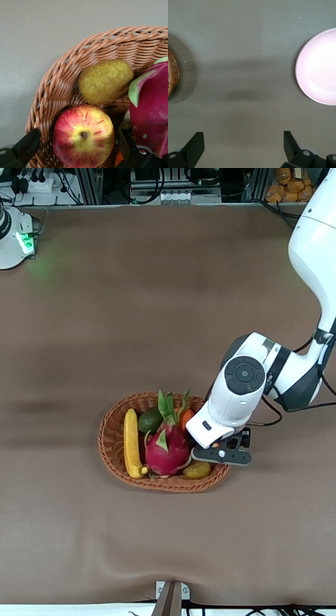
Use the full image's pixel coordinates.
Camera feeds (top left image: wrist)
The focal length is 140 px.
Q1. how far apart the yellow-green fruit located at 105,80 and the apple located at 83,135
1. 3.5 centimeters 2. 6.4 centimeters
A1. 2. 6.4 centimeters

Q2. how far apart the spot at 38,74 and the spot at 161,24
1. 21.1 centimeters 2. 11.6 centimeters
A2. 1. 21.1 centimeters

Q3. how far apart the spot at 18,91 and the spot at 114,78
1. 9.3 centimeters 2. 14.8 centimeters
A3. 2. 14.8 centimeters

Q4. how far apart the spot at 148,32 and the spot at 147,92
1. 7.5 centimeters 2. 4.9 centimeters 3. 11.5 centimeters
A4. 1. 7.5 centimeters

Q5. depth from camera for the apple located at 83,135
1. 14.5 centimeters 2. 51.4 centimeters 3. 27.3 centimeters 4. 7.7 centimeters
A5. 1. 14.5 centimeters

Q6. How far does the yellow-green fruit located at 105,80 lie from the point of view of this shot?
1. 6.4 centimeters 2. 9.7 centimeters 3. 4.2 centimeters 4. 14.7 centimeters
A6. 4. 14.7 centimeters

